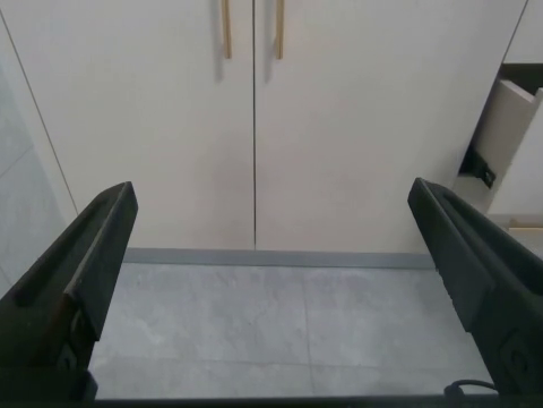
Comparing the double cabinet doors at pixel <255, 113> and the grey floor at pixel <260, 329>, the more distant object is the grey floor.
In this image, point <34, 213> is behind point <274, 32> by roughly 0.116 m.
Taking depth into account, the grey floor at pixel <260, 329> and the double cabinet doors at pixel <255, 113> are 0.516 m apart.
